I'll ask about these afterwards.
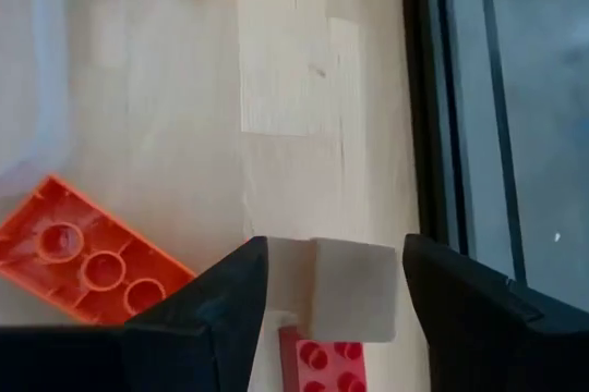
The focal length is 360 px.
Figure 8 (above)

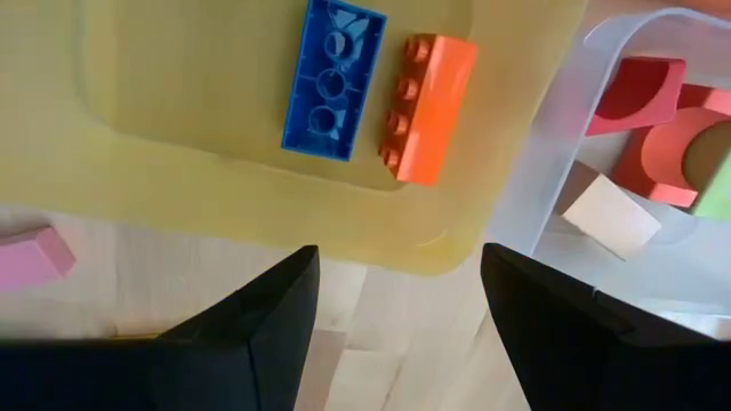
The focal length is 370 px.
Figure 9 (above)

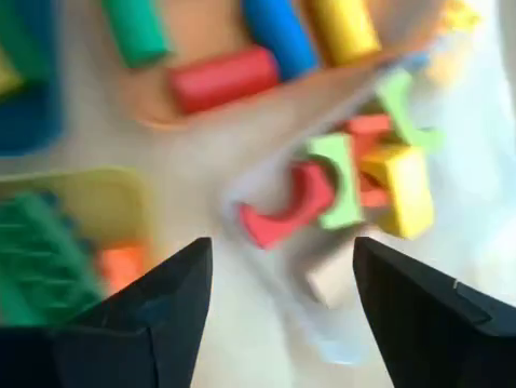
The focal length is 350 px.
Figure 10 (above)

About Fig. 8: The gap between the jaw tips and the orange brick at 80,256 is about 8 cm.
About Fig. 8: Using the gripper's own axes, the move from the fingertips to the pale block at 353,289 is 1 cm to the right, 1 cm down and 0 cm back.
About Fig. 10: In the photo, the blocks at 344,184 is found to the right of the gripper.
